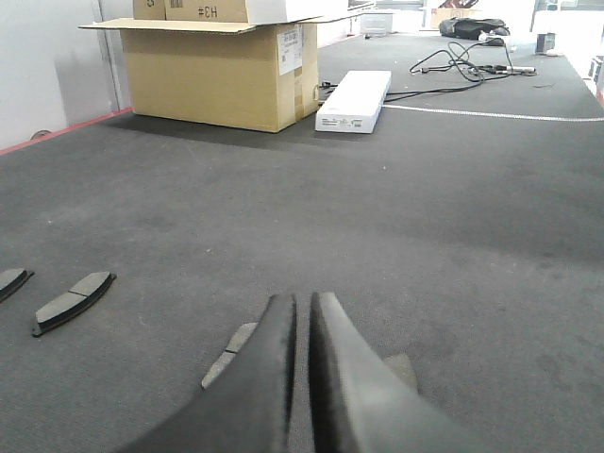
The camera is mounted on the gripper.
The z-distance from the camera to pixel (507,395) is 41.7 centimetres.
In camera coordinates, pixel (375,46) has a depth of 270.4 centimetres.
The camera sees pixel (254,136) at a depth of 113.0 centimetres.
